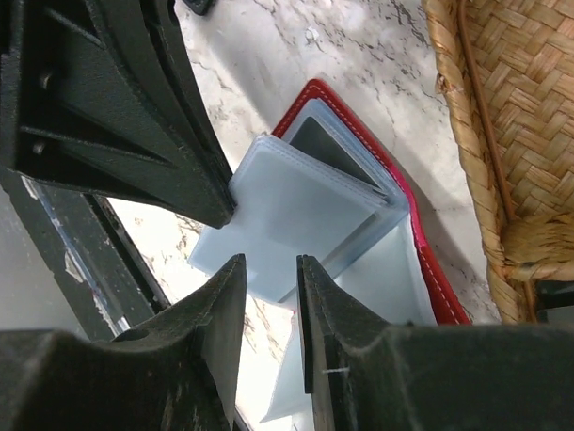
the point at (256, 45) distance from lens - 0.196 m
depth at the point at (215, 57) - 0.212 m
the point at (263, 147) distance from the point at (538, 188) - 0.108 m
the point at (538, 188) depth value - 0.142 m
